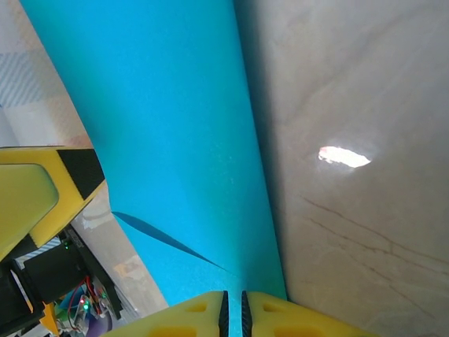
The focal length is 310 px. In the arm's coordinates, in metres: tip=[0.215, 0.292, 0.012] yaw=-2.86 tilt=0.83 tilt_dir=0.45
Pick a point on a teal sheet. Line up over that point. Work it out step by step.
Teal sheet: pixel (151, 71)
Going straight down, the gripper lands at: (241, 301)
Offset right in the picture ~ -0.026 m
Offset up in the picture ~ 0.064 m
Picture right, in the arm's axes = (cos(yaw), sin(yaw)) = (cos(-2.86), sin(-2.86)) = (-0.961, -0.278)
Picture up, in the arm's axes = (-sin(yaw), cos(yaw)) = (0.278, -0.961)
Move = offset right * picture right + offset up * picture up = -0.026 * (-0.961, -0.278) + 0.064 * (0.278, -0.961) = (0.043, -0.054) m
Target = tip + move = (0.215, 0.292) + (0.043, -0.054) = (0.258, 0.238) m
Length of the move = sqrt(0.043**2 + (-0.054)**2) = 0.069 m
Already lined up (within 0.02 m)? 0.069 >= 0.02, so no
